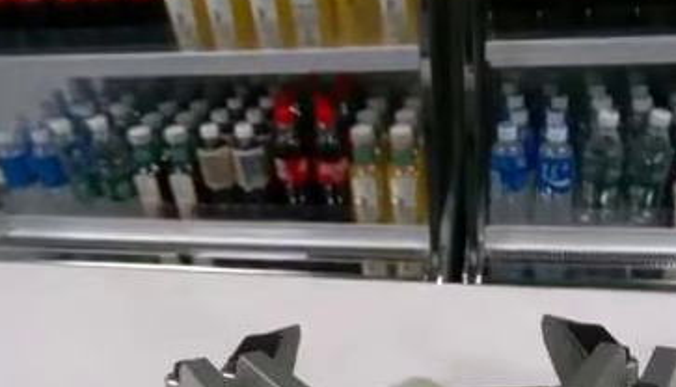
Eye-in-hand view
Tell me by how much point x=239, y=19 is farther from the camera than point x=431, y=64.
15.5 centimetres
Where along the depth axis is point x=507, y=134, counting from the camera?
100.8 centimetres
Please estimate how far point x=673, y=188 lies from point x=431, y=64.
45.9 centimetres
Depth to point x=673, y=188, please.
96.3 centimetres
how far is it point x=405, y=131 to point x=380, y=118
8.6 centimetres
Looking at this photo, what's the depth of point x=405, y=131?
106.4 centimetres
